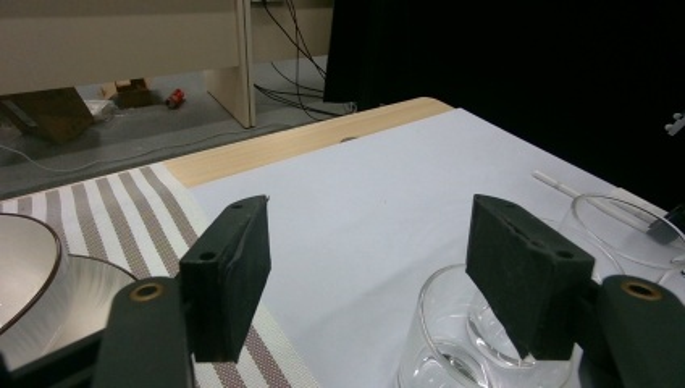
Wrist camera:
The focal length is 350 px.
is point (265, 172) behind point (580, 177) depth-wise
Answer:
nope
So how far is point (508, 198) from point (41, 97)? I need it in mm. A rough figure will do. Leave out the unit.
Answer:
1807
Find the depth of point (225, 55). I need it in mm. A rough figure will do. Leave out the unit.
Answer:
1579
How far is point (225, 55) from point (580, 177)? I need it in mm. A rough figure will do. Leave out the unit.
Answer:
1527
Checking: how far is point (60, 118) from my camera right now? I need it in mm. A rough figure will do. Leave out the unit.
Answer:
1529
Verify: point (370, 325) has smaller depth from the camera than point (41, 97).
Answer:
yep
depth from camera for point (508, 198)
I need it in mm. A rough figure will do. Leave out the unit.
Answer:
402
